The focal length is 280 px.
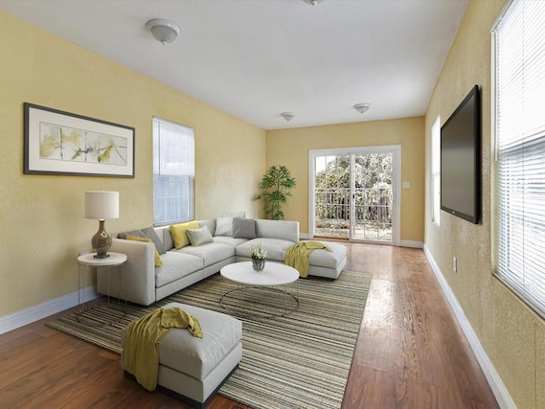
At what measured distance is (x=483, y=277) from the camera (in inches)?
80.7

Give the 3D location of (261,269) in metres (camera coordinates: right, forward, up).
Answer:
(-0.12, 3.07, -0.71)

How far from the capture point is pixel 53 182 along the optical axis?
9.33 feet

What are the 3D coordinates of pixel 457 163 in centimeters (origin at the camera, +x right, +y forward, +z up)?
(173, 264, 38)

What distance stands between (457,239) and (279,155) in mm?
5018

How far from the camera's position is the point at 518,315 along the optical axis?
4.81 ft

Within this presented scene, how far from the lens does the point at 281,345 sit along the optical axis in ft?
7.48

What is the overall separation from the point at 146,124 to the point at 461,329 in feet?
14.1

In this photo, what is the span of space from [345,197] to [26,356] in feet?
19.5

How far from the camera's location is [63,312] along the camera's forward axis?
9.46 ft

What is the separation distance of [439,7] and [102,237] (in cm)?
372

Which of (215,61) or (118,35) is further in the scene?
(215,61)

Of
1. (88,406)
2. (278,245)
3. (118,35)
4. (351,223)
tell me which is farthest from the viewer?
(351,223)

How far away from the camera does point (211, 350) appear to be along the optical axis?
168 cm

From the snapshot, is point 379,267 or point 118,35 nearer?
point 118,35

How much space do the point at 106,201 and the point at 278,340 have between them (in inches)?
82.2

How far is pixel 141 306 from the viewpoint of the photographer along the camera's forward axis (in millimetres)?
2985

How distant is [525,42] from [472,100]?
719mm

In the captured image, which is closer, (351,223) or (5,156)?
(5,156)

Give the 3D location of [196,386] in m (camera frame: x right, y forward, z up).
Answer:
(-0.43, 1.62, -1.04)

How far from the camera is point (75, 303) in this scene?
3.04 m

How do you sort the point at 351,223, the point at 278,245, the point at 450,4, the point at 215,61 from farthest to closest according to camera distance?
the point at 351,223, the point at 278,245, the point at 215,61, the point at 450,4

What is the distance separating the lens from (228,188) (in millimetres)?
5814
